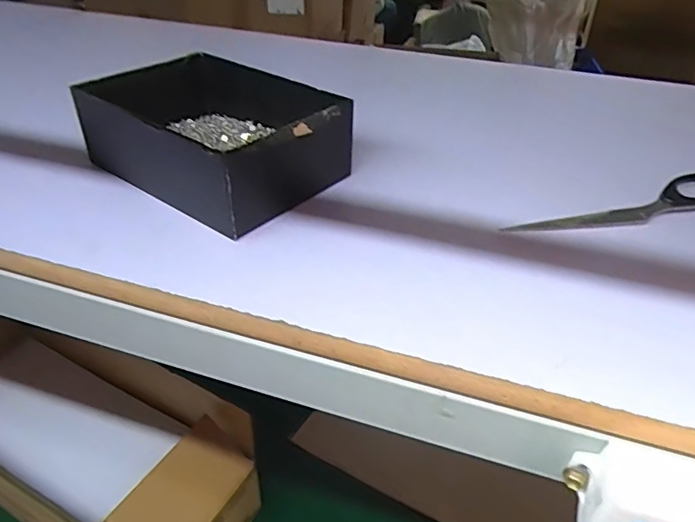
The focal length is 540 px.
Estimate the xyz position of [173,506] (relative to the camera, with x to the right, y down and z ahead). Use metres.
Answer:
(-0.217, 0.305, 0.675)

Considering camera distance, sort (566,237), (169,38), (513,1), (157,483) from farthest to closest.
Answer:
(513,1), (169,38), (157,483), (566,237)

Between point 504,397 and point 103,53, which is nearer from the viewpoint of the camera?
point 504,397

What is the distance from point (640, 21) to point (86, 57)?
1.910 metres

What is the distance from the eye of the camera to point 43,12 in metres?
0.565

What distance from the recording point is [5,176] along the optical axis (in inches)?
17.08

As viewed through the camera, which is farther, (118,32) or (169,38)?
(169,38)

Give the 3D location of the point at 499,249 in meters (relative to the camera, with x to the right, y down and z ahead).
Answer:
(0.101, -0.008, 0.361)

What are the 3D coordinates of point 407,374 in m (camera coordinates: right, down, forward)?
(0.029, 0.055, 0.260)

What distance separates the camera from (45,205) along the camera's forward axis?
1.839ft

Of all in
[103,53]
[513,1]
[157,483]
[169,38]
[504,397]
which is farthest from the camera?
[513,1]

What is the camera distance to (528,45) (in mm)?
1663

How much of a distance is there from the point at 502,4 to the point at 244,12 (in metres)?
0.862

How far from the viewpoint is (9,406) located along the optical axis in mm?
946

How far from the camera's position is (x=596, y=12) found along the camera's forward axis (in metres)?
1.953

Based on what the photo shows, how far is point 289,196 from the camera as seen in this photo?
0.350 m

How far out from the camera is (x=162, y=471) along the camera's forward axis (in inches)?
26.76

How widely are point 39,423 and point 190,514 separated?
474 millimetres

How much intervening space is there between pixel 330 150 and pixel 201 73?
14.0 cm

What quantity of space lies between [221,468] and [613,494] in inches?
22.93

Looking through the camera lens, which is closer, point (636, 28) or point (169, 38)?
point (169, 38)

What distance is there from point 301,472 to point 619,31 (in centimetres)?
189.5

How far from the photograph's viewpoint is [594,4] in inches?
76.35
